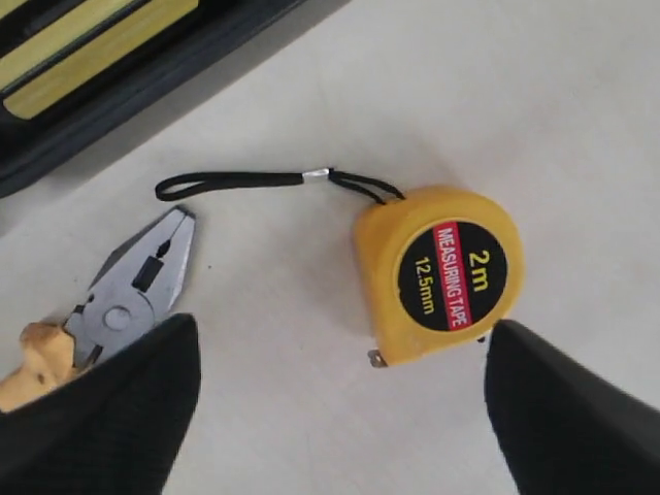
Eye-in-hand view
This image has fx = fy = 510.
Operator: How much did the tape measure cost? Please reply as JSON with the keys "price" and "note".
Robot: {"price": null, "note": "The price can't be told from the photo."}
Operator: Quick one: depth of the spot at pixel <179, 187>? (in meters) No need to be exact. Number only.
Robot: 0.17
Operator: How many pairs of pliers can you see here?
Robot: Just one
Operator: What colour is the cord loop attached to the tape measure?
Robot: Black
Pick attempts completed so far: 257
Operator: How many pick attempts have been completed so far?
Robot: So far, 257 pick attempts have been completed.
